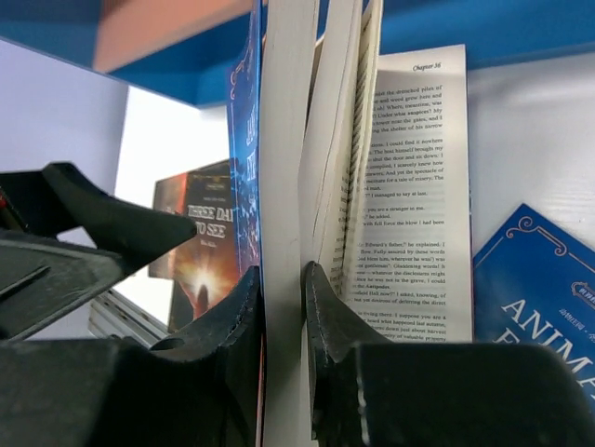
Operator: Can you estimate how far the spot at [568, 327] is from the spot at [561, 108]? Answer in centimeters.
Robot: It's about 12.8 centimeters.
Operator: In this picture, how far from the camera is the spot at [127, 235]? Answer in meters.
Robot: 0.263 meters or so.
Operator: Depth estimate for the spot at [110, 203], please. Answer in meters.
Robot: Roughly 0.261 meters from the viewpoint.
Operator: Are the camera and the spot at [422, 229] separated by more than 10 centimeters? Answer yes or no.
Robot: Yes.
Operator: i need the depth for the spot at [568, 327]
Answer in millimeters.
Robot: About 189 millimeters.
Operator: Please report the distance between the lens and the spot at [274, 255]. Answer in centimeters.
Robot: It's 11.6 centimeters away.
